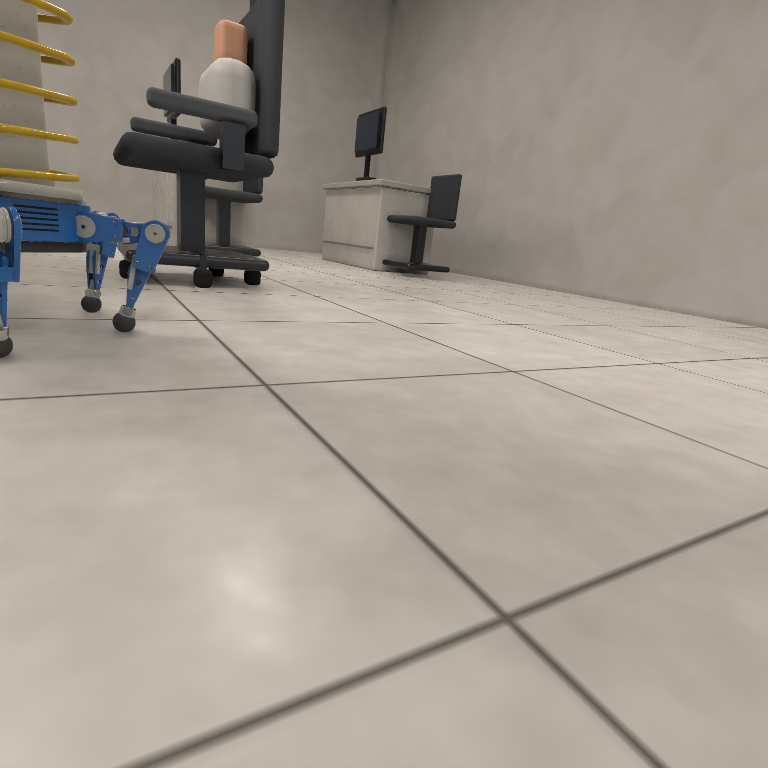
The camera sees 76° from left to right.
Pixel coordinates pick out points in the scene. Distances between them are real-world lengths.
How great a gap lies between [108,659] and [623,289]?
4129 millimetres

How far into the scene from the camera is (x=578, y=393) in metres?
1.036

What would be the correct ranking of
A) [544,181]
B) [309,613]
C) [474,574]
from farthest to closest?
[544,181], [474,574], [309,613]

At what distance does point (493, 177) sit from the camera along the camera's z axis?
16.127 ft

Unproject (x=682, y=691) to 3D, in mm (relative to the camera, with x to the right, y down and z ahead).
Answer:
(198, 204, 325)

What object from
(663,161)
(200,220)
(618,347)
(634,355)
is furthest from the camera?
(663,161)

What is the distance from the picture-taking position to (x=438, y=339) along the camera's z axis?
57.61 inches

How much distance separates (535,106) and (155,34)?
403.1cm

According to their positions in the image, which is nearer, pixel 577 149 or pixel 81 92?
pixel 577 149

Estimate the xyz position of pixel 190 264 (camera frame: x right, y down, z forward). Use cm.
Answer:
(-77.6, -47.9, 196.5)

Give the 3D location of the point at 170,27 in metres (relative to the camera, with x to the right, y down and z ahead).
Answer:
(-2.274, -3.796, 5.219)

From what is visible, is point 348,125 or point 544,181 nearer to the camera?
point 544,181

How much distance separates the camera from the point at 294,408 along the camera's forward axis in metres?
0.763

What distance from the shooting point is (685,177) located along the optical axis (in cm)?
335.7

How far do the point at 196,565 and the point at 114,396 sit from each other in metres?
0.439

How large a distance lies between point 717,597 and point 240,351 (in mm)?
918

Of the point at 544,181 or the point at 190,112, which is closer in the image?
the point at 190,112

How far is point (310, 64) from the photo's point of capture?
601.9cm

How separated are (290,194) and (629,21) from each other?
4083 mm

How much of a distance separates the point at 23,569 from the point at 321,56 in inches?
278.72

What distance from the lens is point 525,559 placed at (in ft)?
1.469

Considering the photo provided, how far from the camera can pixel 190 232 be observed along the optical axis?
7.002ft

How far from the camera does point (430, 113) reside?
573.4 cm
